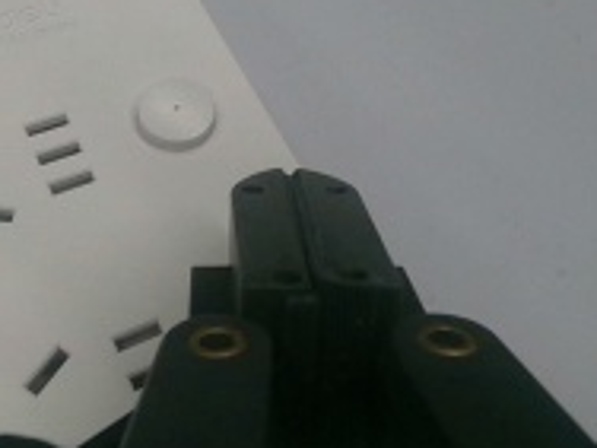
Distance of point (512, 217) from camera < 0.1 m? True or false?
false
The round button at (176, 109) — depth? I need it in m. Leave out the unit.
0.123
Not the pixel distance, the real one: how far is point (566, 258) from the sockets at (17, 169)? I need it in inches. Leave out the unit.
4.9
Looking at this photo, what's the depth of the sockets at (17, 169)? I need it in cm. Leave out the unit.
11.2
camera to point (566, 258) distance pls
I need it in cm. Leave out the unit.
16.9
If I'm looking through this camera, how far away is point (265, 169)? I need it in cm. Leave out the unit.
12.1
